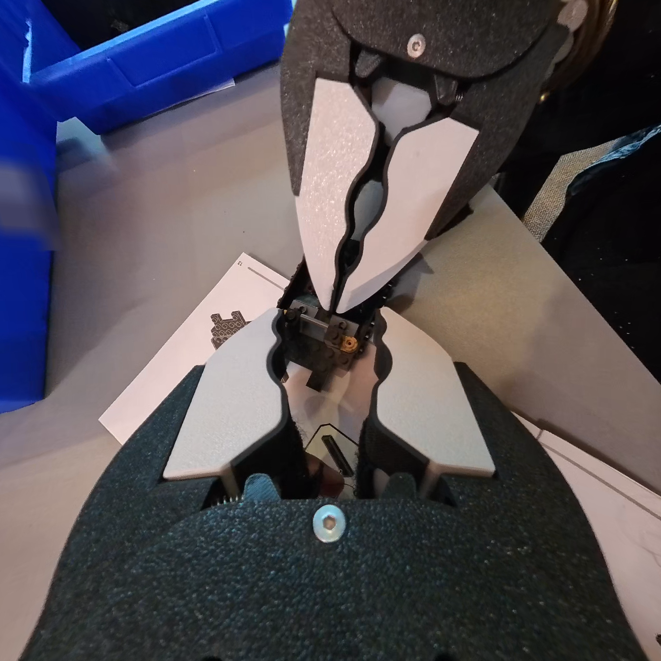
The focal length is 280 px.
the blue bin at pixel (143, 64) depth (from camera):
20.8 cm
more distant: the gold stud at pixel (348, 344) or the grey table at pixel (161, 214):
The grey table
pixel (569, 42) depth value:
14.3 cm
